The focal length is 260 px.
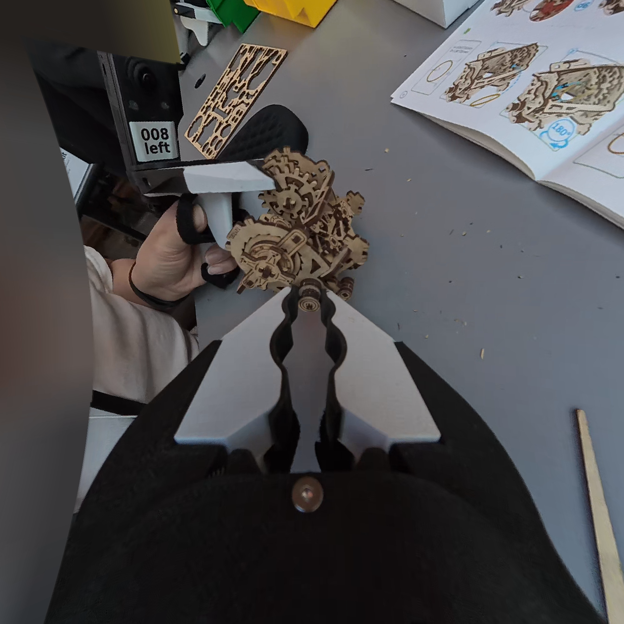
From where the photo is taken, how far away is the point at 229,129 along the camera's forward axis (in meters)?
0.395

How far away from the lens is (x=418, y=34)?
0.235 meters

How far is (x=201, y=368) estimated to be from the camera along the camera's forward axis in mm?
84

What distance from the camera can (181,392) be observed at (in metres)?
0.076

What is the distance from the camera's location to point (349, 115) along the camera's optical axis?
0.840 ft

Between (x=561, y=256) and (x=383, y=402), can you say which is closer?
(x=383, y=402)

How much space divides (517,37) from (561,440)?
24.5 centimetres

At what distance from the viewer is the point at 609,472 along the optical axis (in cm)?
10.7

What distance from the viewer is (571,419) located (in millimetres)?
117

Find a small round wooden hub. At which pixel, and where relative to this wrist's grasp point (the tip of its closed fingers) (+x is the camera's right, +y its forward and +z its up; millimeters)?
(309,300), offset (0, -15, -7)

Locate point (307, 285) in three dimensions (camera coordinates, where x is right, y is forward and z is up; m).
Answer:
(-0.003, 0.140, 0.014)

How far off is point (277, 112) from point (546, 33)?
23.5 cm

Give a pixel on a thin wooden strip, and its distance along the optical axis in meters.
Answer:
[597,520], 0.104 meters

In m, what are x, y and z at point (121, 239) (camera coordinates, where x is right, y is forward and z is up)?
(-1.927, 2.651, 0.736)

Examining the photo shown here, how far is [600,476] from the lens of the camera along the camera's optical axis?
10.8 centimetres

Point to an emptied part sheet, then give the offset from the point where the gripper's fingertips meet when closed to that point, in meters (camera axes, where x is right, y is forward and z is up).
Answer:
(233, 101), offset (-0.120, 0.252, 0.313)

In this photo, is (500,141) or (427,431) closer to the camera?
(427,431)

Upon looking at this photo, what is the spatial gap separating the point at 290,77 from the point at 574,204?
358mm

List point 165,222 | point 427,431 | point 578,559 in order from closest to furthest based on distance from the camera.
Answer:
point 427,431 → point 578,559 → point 165,222

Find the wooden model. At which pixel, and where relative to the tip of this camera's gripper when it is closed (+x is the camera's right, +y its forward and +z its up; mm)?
(300, 229), offset (-4, -15, 30)

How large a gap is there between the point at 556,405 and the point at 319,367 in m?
0.131
